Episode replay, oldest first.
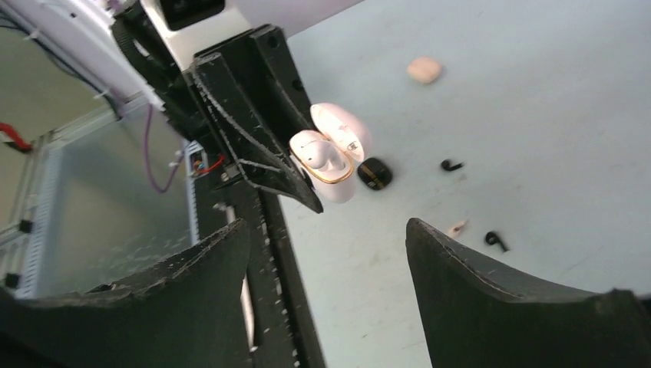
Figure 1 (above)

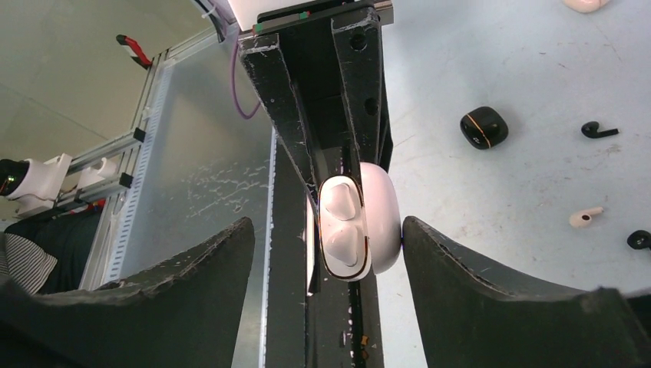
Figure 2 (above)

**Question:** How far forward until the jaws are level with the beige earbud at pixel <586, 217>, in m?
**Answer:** Roughly 0.095 m.

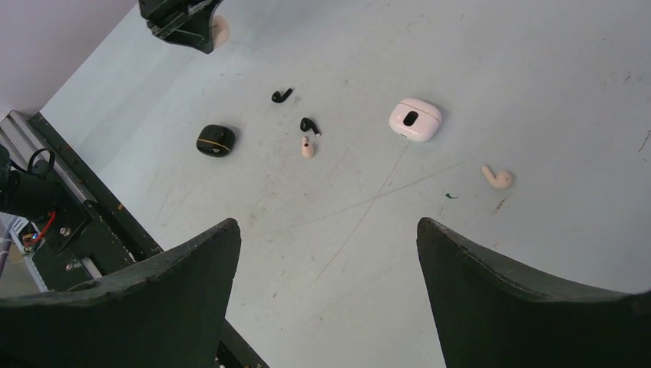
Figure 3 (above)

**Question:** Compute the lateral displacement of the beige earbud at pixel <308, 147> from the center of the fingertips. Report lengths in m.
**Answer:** Left 0.024 m.

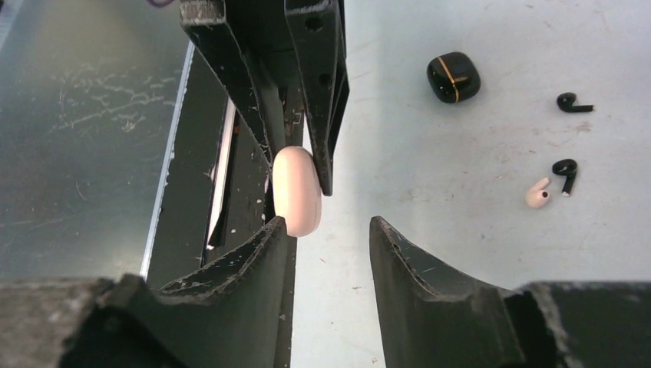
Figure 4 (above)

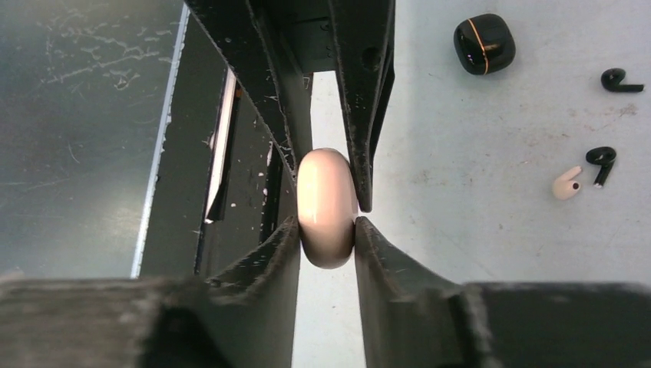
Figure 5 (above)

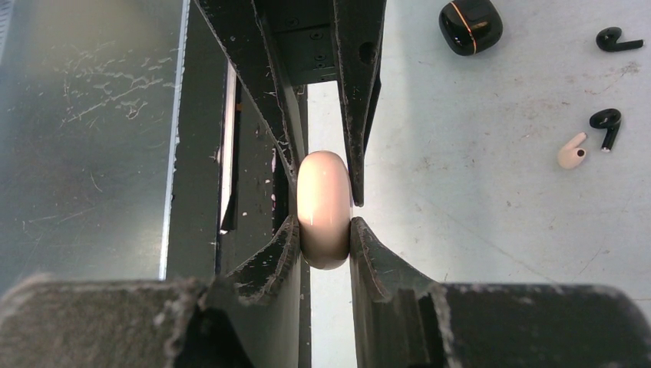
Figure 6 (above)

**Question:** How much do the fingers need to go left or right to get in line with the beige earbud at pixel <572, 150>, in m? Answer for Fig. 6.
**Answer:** Right 0.180 m.

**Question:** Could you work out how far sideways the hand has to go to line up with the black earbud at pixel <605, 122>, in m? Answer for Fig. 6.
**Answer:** Right 0.208 m.

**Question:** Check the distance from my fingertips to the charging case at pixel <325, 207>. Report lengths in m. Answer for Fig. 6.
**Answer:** Roughly 0.018 m.

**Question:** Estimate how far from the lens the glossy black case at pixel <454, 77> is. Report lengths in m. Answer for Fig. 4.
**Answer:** Roughly 0.317 m.

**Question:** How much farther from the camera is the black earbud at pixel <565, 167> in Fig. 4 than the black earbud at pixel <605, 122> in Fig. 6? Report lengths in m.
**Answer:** 0.039 m.

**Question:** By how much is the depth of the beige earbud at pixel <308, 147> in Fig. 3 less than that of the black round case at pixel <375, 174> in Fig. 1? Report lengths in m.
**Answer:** 0.083 m.

